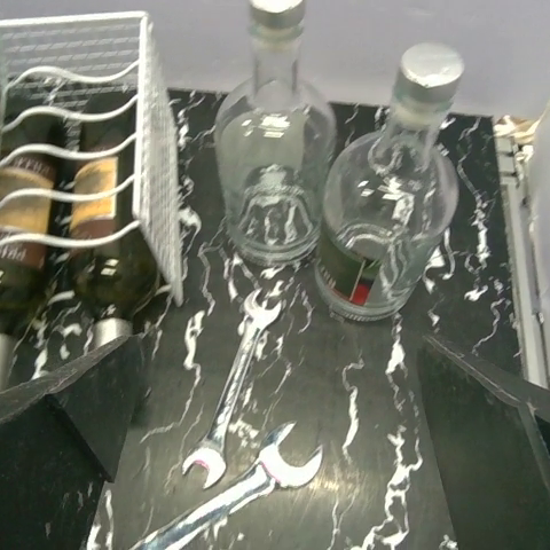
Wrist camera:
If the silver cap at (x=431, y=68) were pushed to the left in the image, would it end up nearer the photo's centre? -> yes
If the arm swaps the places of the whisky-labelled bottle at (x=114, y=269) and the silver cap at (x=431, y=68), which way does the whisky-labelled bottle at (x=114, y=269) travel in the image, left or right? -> right
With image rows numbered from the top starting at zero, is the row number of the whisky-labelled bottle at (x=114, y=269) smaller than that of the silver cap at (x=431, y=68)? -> no
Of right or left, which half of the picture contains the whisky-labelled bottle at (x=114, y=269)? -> left
